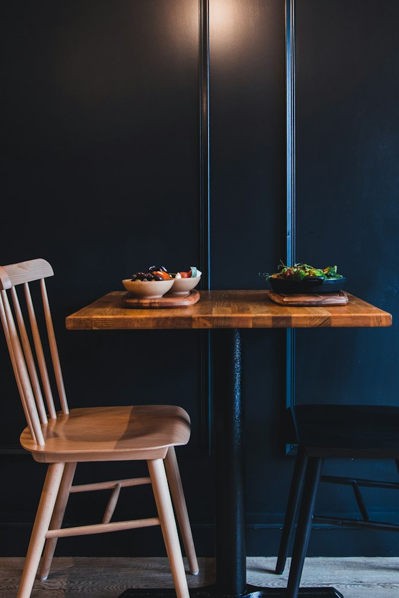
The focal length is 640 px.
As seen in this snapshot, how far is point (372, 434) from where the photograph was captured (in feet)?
5.93

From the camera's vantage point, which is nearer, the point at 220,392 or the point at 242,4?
the point at 220,392

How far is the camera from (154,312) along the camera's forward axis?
5.55 feet

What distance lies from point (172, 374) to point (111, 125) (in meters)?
0.94

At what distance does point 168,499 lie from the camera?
1.78 m

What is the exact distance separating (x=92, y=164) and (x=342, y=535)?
1.60m

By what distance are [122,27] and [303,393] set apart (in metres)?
1.48

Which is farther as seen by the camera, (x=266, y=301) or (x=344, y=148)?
(x=344, y=148)

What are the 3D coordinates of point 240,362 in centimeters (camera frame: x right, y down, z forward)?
(12, 18, 189)

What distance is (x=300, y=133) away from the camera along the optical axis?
7.42 ft

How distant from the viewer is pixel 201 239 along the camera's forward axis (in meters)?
2.31

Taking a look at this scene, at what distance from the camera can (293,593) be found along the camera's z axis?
1793 mm

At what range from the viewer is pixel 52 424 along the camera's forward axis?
1981 millimetres

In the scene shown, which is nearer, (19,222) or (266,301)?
(266,301)

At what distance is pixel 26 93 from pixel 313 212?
1130 mm

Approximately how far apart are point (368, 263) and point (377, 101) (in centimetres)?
59

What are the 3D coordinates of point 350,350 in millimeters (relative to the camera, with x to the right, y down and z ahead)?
(552, 185, 2331)

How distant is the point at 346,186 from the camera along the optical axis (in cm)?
227

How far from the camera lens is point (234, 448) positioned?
1895mm

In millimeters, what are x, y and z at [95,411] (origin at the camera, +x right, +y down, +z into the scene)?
(-334, 361, 2124)

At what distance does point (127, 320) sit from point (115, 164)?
0.88m
